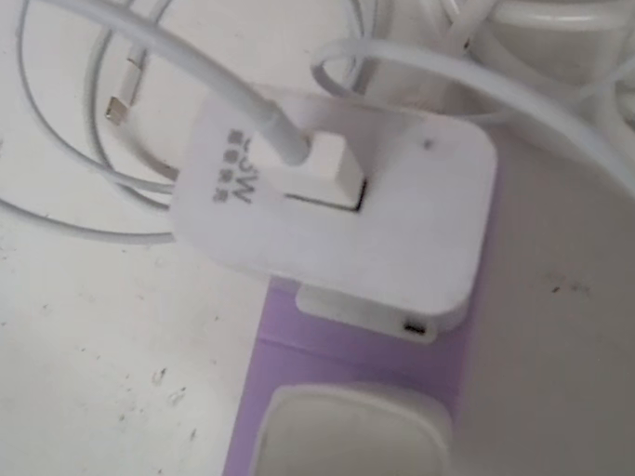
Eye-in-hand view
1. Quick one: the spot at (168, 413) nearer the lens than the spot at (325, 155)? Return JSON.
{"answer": false}
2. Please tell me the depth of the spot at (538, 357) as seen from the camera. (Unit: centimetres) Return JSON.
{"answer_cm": 16.3}
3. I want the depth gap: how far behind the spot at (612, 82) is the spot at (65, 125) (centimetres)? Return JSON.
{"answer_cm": 3.8}
